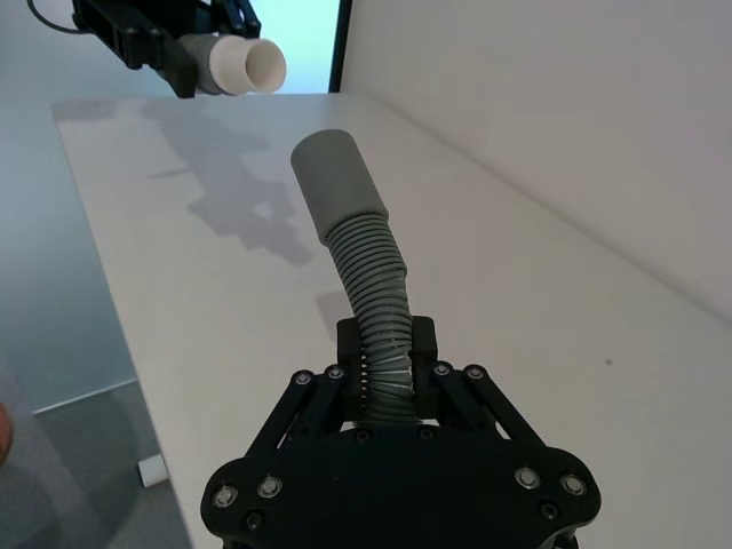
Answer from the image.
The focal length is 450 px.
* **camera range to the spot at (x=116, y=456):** 88 centimeters.
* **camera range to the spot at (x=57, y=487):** 83 centimeters.
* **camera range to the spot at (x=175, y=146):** 53 centimeters.
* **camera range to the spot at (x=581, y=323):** 35 centimeters.
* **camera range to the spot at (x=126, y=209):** 42 centimeters.
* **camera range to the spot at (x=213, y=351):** 31 centimeters.
